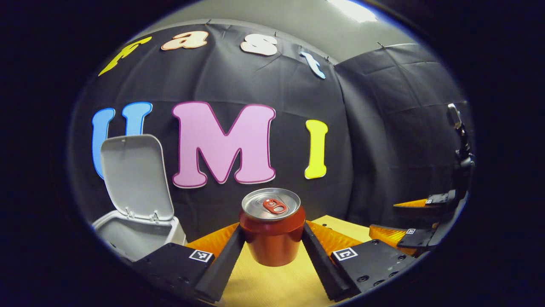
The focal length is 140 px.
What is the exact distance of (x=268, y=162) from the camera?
0.49 metres

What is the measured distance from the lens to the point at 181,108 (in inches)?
13.40

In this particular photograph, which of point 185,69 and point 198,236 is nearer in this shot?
point 185,69

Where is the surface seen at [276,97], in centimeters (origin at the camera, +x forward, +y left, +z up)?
(49.4, -1.6, 27.2)

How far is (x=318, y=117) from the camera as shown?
0.60m

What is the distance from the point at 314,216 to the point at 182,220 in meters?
0.64

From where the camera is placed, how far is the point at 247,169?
458 mm

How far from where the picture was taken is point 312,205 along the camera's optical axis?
0.63 m

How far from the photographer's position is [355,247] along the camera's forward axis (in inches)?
2.34

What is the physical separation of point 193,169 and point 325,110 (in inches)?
25.86

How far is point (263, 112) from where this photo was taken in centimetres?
46.2

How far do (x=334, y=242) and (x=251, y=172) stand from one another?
1.326 feet

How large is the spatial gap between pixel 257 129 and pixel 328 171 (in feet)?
1.38

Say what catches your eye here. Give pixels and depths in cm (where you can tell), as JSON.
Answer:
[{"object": "wooden table", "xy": [272, 288]}, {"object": "grey desktop bin", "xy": [127, 234]}, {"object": "red pop can", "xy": [272, 232], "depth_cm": 9.0}]

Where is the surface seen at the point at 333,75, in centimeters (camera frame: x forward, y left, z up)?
(70.7, -41.5, 63.4)

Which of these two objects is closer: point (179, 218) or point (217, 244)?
point (217, 244)

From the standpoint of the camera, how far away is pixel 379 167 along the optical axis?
60.0cm

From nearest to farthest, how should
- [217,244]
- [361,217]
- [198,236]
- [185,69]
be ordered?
1. [217,244]
2. [185,69]
3. [198,236]
4. [361,217]
